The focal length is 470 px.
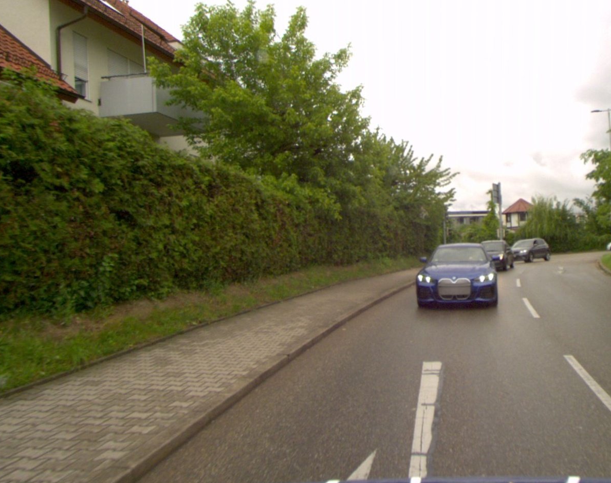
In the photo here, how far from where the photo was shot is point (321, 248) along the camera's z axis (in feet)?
53.9

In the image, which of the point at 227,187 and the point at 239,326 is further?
the point at 227,187

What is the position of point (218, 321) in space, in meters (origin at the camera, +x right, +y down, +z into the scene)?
(-1.49, 1.50, 9.41)

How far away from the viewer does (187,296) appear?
9.91 m

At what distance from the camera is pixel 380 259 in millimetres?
22421

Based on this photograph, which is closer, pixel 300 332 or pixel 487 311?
pixel 300 332

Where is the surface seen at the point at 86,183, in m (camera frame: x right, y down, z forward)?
(-2.83, -0.78, 7.31)

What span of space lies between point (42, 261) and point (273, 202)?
22.8 ft

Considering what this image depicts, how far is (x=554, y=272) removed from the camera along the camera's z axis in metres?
18.5

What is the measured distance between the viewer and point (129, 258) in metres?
8.15

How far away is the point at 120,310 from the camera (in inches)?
327

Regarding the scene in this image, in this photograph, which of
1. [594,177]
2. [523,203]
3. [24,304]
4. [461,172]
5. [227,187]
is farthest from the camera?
[523,203]

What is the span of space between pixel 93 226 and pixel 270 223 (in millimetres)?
5489

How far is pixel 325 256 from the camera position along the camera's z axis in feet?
55.6

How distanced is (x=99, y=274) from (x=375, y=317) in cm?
526

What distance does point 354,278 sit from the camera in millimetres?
18144

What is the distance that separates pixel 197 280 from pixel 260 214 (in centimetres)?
366

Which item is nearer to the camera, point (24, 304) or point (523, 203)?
point (24, 304)

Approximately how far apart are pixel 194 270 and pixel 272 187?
18.4ft

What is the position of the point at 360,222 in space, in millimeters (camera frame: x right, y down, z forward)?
(2578, -829, 20446)

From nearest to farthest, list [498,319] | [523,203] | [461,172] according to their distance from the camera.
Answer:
[498,319] < [461,172] < [523,203]

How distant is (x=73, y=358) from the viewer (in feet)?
20.8

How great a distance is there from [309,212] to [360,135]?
19.4 ft
